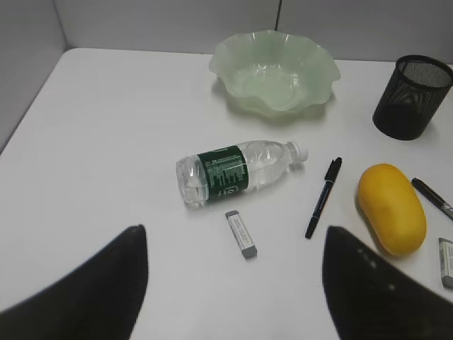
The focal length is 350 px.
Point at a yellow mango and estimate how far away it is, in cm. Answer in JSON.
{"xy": [389, 202], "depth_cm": 40.0}
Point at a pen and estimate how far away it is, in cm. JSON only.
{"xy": [330, 176], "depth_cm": 47.3}
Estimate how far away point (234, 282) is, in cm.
37.7
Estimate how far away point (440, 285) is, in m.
0.39
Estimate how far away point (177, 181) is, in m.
0.46
